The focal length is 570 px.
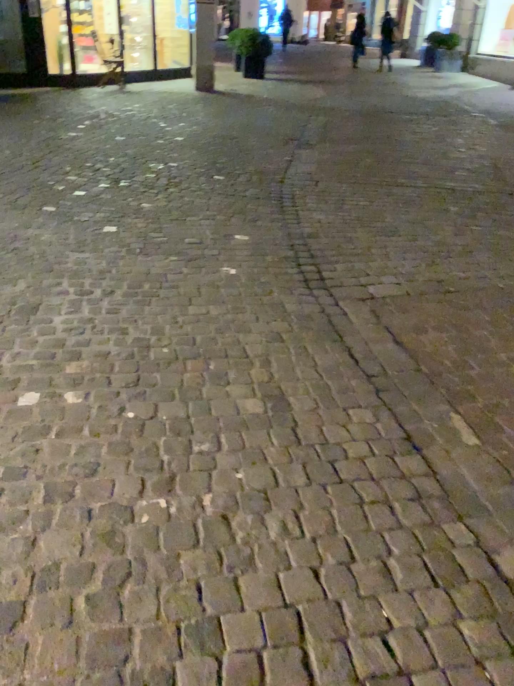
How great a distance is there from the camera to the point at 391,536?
165cm

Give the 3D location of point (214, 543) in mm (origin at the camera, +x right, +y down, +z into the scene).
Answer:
(-115, 574, 1568)

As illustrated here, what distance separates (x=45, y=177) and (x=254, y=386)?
3.30 m

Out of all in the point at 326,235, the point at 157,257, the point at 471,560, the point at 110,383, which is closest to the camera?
the point at 471,560

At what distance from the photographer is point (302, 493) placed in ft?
5.81

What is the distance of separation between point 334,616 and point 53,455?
3.20 feet

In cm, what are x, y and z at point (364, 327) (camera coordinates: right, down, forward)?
(53, -4, 277)

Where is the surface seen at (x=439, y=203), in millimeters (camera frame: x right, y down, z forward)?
(1515, -1090, 4703)

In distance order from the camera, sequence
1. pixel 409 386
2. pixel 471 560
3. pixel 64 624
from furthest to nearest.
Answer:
pixel 409 386 → pixel 471 560 → pixel 64 624

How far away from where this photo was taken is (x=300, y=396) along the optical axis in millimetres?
2232

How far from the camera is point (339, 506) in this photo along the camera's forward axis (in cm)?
174

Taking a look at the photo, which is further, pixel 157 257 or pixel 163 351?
pixel 157 257

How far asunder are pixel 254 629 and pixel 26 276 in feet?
7.27

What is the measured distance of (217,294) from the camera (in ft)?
9.73

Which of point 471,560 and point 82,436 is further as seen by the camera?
point 82,436

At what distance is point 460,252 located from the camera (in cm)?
373

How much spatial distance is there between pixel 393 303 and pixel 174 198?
2.12 m

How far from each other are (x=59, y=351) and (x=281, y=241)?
73.0 inches

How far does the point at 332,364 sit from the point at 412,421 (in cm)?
45

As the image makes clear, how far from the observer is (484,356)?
256cm

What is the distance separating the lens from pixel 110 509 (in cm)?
164

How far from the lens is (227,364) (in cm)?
238

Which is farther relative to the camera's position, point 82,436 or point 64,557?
point 82,436
